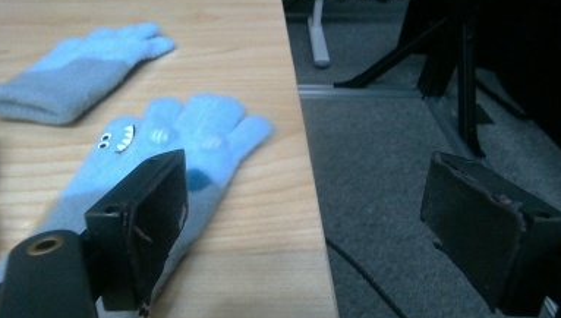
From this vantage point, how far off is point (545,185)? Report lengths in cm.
~98.4 centimetres

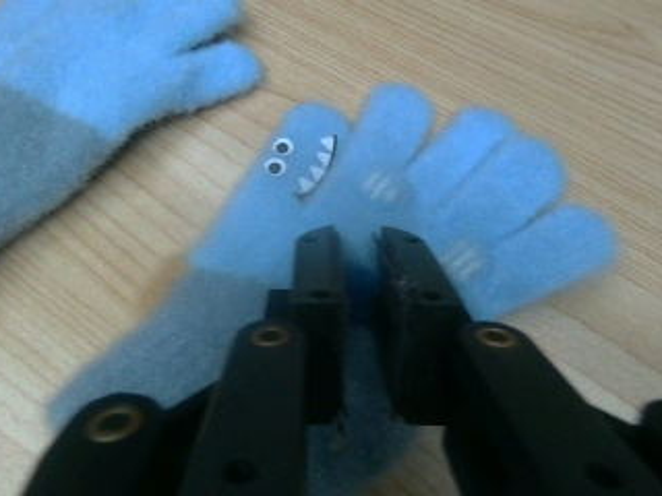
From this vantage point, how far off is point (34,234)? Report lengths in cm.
~11.6 centimetres

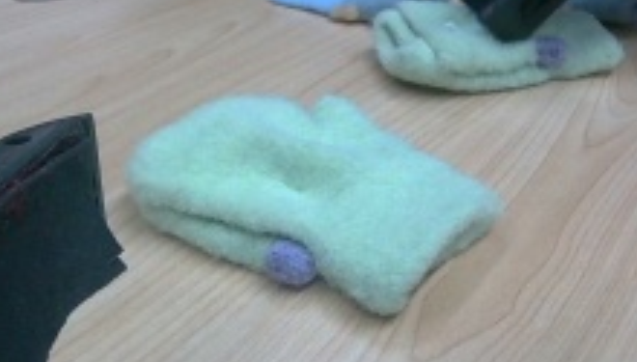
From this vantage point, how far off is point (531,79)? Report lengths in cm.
~29.0 centimetres

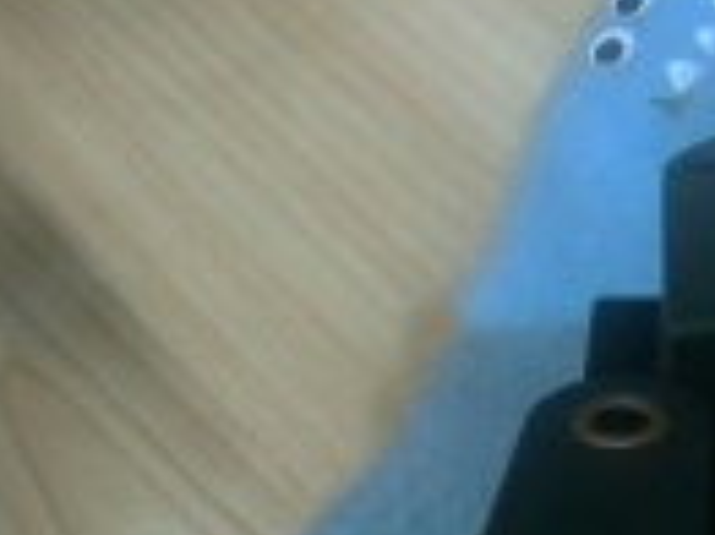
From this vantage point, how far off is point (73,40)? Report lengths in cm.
~24.9 centimetres

